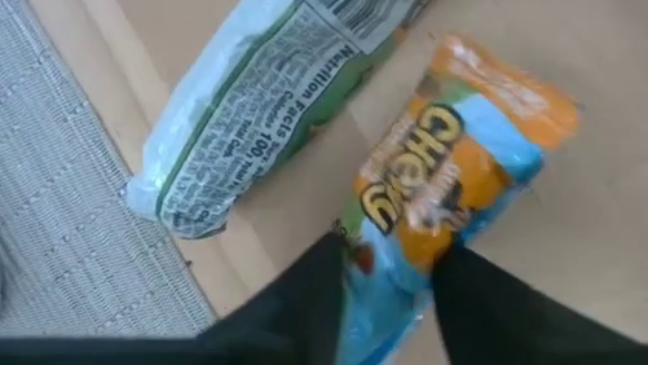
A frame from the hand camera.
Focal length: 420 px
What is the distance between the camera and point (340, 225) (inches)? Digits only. 4.0
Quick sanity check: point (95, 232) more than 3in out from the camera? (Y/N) Y
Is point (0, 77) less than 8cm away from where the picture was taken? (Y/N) N
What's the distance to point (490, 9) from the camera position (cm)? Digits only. 9.7
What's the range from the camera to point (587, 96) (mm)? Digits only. 92
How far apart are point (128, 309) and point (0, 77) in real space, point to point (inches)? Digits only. 3.7
